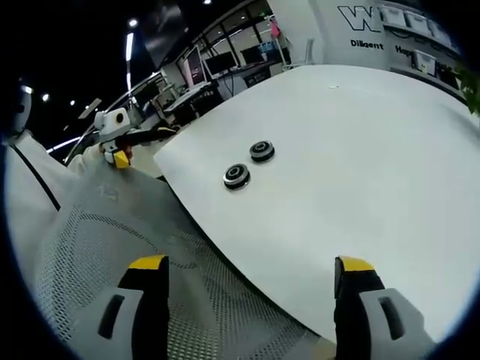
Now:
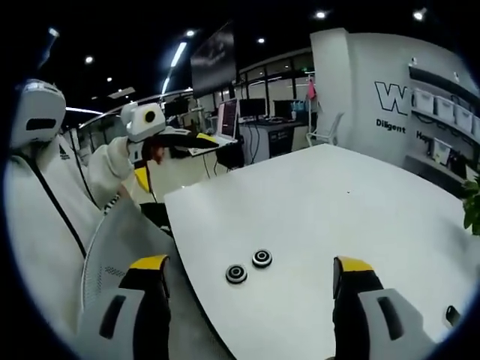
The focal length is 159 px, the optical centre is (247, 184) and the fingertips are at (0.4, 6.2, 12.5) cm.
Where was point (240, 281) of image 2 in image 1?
[240, 183]
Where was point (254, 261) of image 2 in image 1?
[253, 155]
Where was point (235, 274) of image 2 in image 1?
[233, 174]
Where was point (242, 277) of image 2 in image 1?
[242, 177]
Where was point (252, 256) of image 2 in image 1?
[249, 151]
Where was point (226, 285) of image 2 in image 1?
[224, 192]
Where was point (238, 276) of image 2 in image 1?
[236, 175]
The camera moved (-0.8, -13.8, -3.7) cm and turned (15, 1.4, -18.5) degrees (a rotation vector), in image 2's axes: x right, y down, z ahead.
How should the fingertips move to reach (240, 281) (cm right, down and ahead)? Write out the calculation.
Same point in image 1: (240, 183)
Lens distortion: too large to triangulate
Depth ~ 27.4 cm
Right of the camera ~ -1.4 cm
Down from the camera ~ 19.3 cm
From the fingertips = (right, down, depth) - fingertips = (-1.4, 19.3, 27.4) - (0.4, 6.2, 12.5) = (-1.8, 13.1, 14.9) cm
Would the fingertips close on that exact spot? no
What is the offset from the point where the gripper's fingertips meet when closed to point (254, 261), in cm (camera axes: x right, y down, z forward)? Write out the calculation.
Same point in image 1: (253, 155)
Lens distortion: too large to triangulate
Depth ~ 30.9 cm
Right of the camera ~ 1.5 cm
Down from the camera ~ 16.2 cm
From the fingertips = (right, down, depth) - fingertips = (1.5, 16.2, 30.9) - (0.4, 6.2, 12.5) = (1.1, 10.0, 18.4) cm
Would the fingertips close on that exact spot? no
